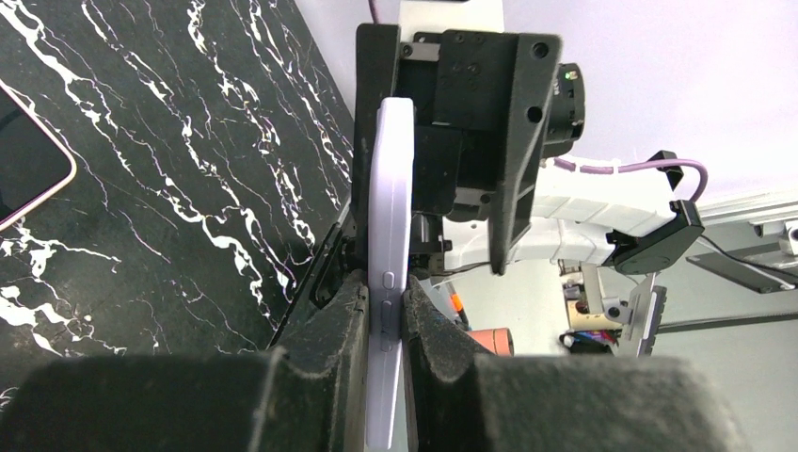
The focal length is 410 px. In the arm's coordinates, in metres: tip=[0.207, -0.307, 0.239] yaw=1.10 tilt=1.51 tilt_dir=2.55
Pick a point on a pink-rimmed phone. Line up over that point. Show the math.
Pink-rimmed phone: at (37, 162)
Spot straight below the gripper: (35, 348)
Gap right in the picture ≈ -0.048 m
Gap up in the picture ≈ 0.097 m
Picture right, in the arm's axes = (cos(yaw), sin(yaw)) = (cos(1.10), sin(1.10)) = (0.454, 0.891)
Picture up, in the arm's axes = (-sin(yaw), cos(yaw)) = (-0.891, 0.454)
Move = gap right × picture right + gap up × picture up = -0.048 × (0.454, 0.891) + 0.097 × (-0.891, 0.454) = (-0.108, 0.001) m
Goal = tip + move = (0.207, -0.307) + (-0.108, 0.001) = (0.099, -0.306) m
Distance to move = √((-0.108)² + 0.001²) = 0.108 m
Lined up before moving (within 0.02 m)? 0.108 ≥ 0.02, so no
